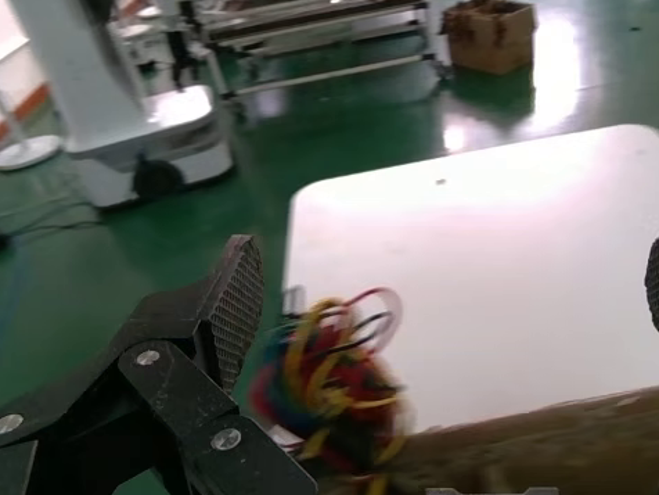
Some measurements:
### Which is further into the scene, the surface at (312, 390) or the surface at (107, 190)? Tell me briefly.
The surface at (107, 190).

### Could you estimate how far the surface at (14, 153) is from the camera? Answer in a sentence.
It's 3.26 m away.

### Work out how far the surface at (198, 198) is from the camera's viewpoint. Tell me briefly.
Around 2.42 m.

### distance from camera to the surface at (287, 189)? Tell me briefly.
2.30 m, roughly.

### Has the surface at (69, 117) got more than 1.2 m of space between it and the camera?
Yep

